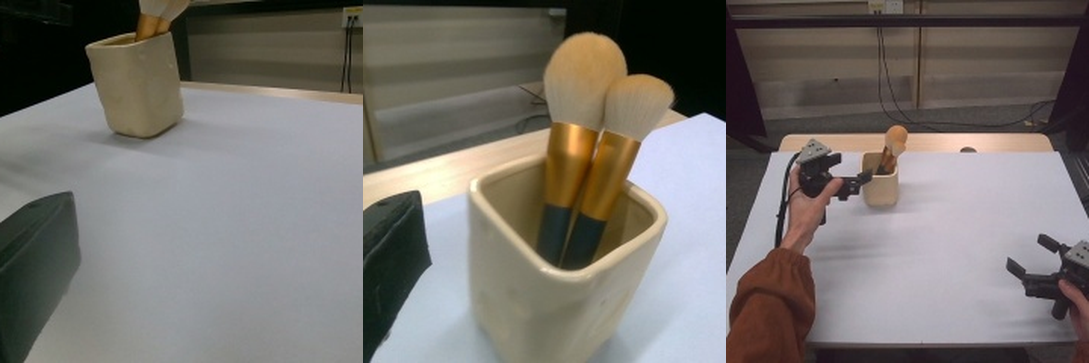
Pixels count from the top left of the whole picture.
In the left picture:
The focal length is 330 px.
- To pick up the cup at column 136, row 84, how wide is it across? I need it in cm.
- 10 centimetres
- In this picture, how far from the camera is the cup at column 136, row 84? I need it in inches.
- 14 inches
